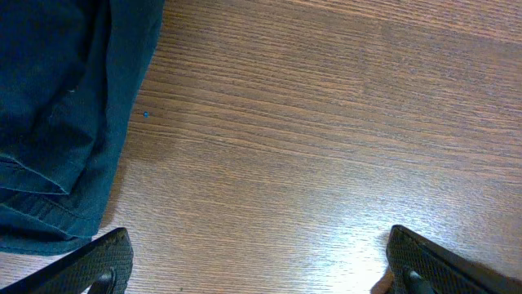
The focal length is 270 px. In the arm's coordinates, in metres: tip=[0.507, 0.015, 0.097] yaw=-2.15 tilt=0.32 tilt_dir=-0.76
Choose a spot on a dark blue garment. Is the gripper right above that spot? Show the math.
Dark blue garment: at (57, 107)
Going straight down, the gripper lands at: (252, 173)
Gap right in the image ≈ -0.101 m
Gap up in the image ≈ 0.047 m
Image right, in the arm's axes = (cos(yaw), sin(yaw)) = (cos(-2.15), sin(-2.15)) = (-0.547, -0.837)
Image up, in the arm's axes = (-sin(yaw), cos(yaw)) = (0.837, -0.547)
Move = gap right × image right + gap up × image up = -0.101 × (-0.547, -0.837) + 0.047 × (0.837, -0.547) = (0.095, 0.059) m
Goal = tip + move = (0.507, 0.015) + (0.095, 0.059) = (0.602, 0.074) m
Length of the move = √(0.095² + 0.059²) = 0.112 m
Lined up (within 0.02 m)? 0.112 ≥ 0.02, so no
